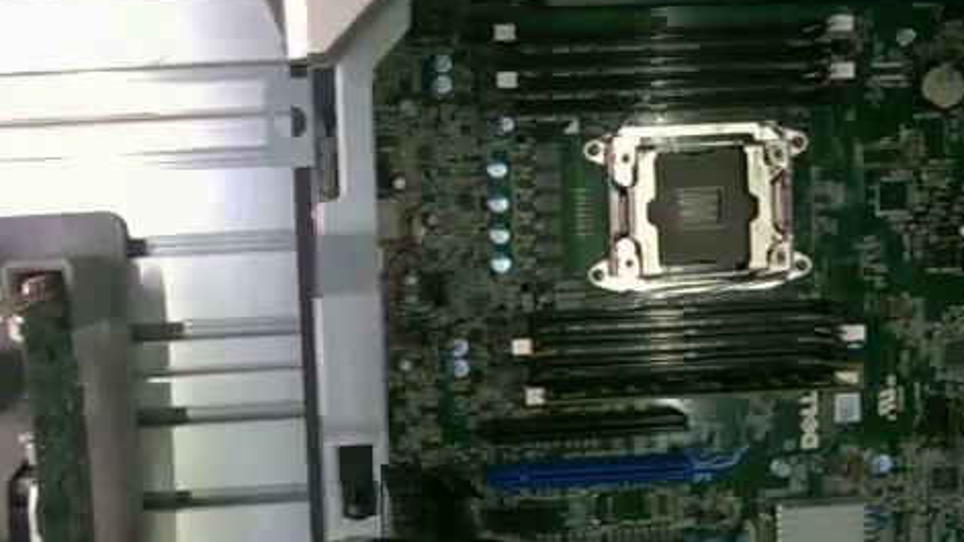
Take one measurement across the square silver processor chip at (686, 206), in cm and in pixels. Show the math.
True size ~ 8.3 cm
Edge pixels: (608, 209), (790, 203)
Apparent size = sqrt((790 - 608)**2 + (209 - 203)**2) = 182 px
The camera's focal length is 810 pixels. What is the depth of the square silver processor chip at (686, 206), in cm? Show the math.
Depth = focal length * true size / apparent size = 810 * 8.3 / 182 = 36.9 cm
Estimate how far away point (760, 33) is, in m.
0.358
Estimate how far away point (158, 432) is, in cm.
38.0
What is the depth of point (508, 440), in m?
0.360
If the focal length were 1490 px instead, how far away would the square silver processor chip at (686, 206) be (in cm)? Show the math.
Depth = focal length * true size / apparent size = 1490 * 8.3 / 182 = 68.0 cm
